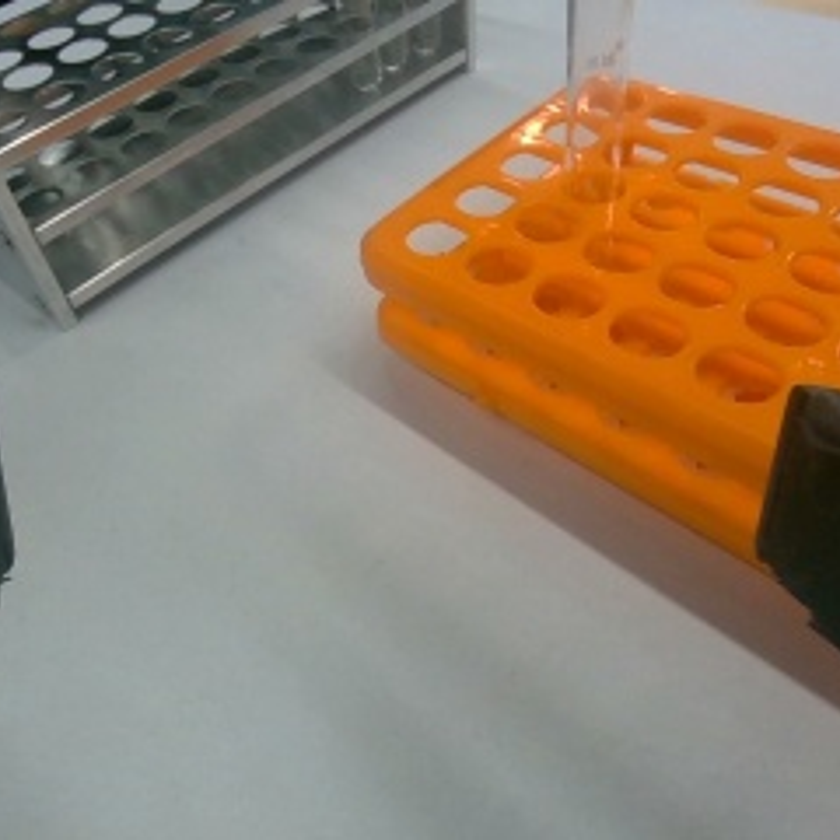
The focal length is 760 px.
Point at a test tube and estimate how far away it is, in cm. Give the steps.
Pixel: (603, 54)
Endpoints: (568, 99), (624, 101)
Apparent span = sqrt((624 - 568)^2 + (101 - 99)^2) = 56 px
Actual span: about 1.4 cm
Distance = focal length * actual span / apparent span = 760 * 1.4 / 56 = 19.0 cm
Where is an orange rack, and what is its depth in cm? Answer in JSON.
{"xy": [799, 253], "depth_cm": 19.2}
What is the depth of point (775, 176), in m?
0.213
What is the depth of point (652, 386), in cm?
17.1
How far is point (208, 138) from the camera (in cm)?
29.4
